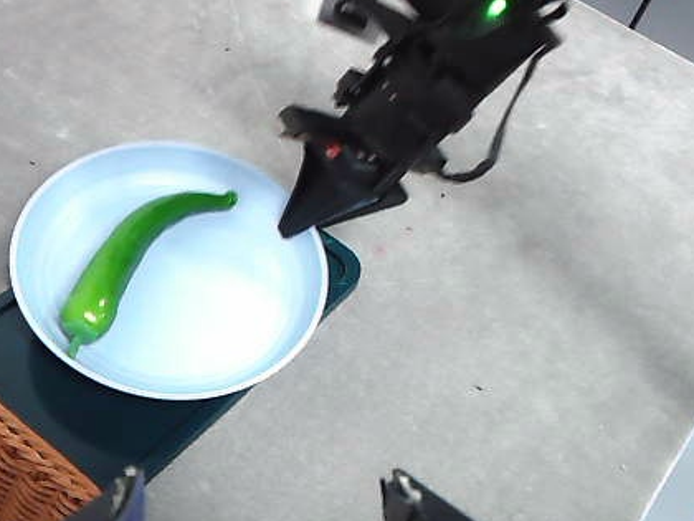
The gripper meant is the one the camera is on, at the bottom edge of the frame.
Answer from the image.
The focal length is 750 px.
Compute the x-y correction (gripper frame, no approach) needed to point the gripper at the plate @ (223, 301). left by 0.030 meters, down by 0.083 meters
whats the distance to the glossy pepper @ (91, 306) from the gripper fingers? 0.346 meters
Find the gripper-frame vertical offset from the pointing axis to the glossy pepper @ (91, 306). down by 0.067 meters
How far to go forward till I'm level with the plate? 0.384 meters
